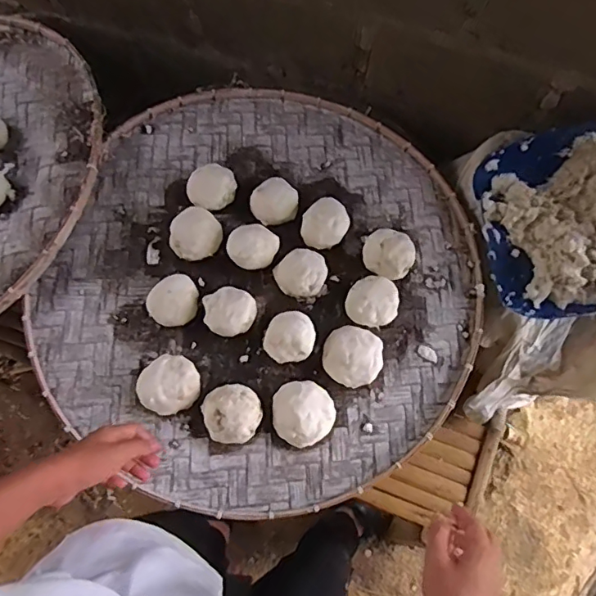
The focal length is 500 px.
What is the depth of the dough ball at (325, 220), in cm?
84.4
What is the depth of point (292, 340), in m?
0.737
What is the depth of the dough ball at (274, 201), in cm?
86.0
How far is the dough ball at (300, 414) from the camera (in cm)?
73.8
